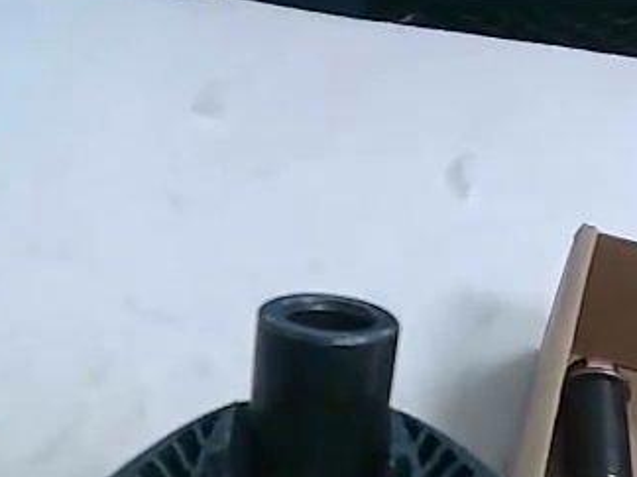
which one closer to camera, the upright black sleeve located at (321, 432) or the spot at pixel (71, 6)?
=> The upright black sleeve located at (321, 432).
Of the spot at pixel (451, 458) and the spot at pixel (61, 405), which has the smaller depth?
=> The spot at pixel (451, 458).
Length of the straight line joining the spot at pixel (181, 258) and the upright black sleeve located at (321, 432)?
=> 8.1 inches.
The spot at pixel (272, 448) — depth?
=> 4.8 inches.
For the log: distance between the spot at pixel (71, 6) and the spot at pixel (272, 448)?
=> 15.7 inches.
For the log: distance between the spot at pixel (451, 458) and the spot at pixel (61, 405)?
=> 7.0 inches.
